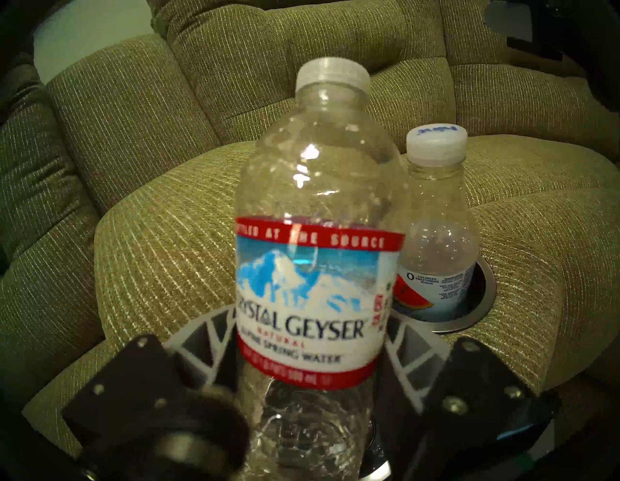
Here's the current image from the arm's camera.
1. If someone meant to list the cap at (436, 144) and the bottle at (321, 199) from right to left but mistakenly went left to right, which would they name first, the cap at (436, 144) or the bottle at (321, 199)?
the bottle
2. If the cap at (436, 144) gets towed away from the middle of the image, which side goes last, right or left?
left
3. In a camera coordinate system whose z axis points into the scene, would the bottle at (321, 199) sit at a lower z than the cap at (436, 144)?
yes
